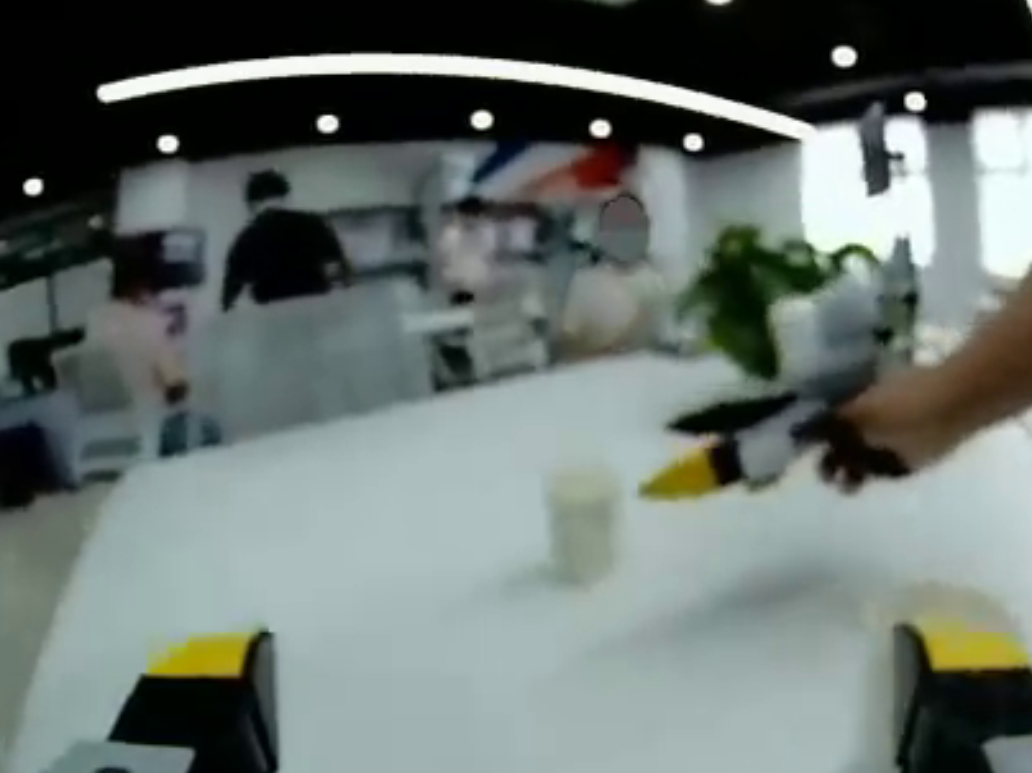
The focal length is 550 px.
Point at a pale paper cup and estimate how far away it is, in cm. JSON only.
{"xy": [582, 523], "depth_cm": 42.0}
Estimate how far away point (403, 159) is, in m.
4.93
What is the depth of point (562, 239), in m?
4.53
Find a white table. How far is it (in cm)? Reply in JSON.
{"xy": [464, 746], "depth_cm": 27.2}
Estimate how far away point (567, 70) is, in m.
3.67
